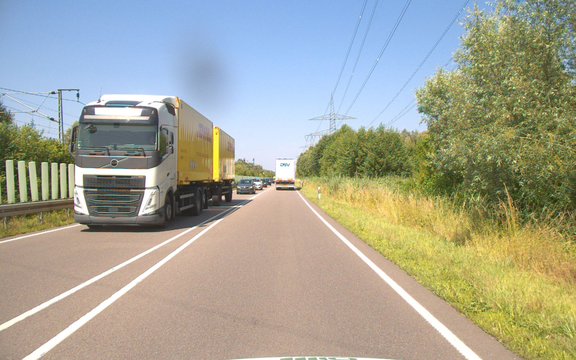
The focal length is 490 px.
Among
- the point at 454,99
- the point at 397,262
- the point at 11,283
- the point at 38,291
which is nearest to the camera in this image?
the point at 38,291

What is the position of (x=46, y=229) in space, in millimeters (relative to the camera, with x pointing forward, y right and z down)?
(14669, -7270, 1409)

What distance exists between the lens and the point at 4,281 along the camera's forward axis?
7325 mm

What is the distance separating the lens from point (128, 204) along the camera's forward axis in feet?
47.8

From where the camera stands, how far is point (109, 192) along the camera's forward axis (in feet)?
47.7

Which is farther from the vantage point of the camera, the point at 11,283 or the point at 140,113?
the point at 140,113

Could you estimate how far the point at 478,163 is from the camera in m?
10.0

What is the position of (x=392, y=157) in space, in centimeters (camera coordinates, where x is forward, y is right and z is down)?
(4582, 985, -208)

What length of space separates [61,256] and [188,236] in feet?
12.2

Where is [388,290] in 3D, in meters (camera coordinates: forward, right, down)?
(6.70, 1.38, 1.46)

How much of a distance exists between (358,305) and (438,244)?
540cm

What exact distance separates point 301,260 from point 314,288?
2.36 meters

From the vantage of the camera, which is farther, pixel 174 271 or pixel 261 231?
pixel 261 231

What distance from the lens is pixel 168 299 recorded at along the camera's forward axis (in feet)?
20.0

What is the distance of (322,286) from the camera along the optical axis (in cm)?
695

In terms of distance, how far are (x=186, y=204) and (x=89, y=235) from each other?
23.4 feet

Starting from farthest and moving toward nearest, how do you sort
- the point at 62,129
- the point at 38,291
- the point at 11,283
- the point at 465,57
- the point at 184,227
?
1. the point at 62,129
2. the point at 184,227
3. the point at 465,57
4. the point at 11,283
5. the point at 38,291

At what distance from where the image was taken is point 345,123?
62.4 metres

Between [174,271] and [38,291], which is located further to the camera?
[174,271]

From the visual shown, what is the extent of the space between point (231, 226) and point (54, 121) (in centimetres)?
2829

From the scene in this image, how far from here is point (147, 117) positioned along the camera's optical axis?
580 inches

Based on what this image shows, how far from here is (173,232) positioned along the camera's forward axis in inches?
546

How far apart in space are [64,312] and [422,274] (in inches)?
202
